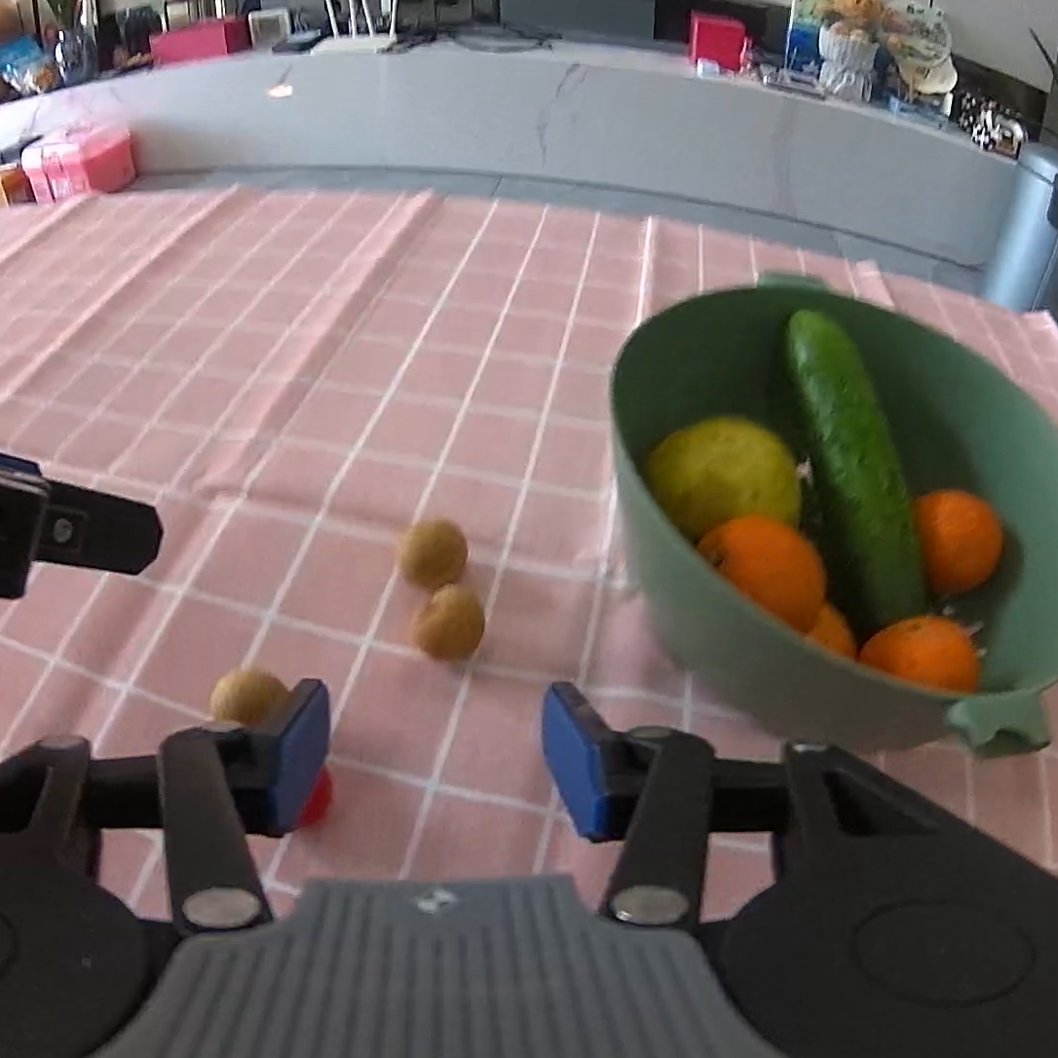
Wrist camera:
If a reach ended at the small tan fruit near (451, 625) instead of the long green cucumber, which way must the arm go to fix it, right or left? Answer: Right.
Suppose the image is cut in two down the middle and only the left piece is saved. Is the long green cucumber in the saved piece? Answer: No.
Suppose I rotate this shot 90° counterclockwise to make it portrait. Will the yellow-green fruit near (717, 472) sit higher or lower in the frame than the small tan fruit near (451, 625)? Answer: Higher.
